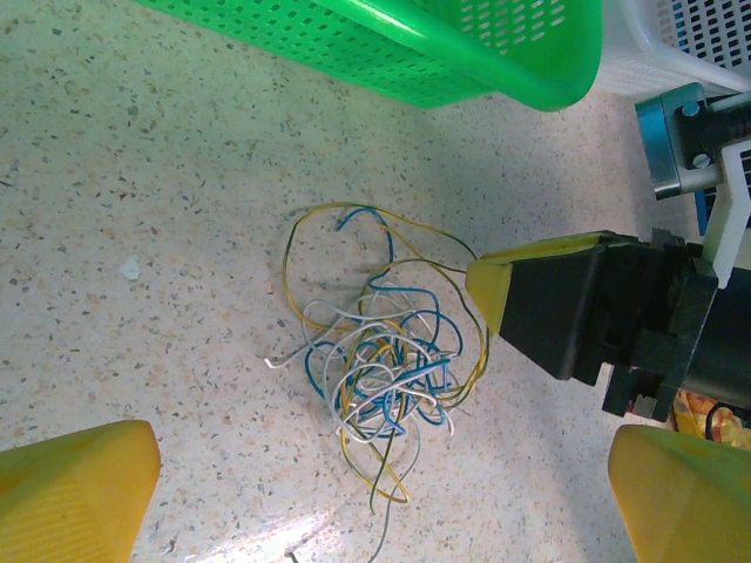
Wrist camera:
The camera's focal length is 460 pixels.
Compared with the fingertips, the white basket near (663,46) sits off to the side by 7.1in right.
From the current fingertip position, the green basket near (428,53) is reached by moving 0.7in right, 2.8in up and 5.4in forward.
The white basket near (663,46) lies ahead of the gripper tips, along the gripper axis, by 10.4in.
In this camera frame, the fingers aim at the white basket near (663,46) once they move up.
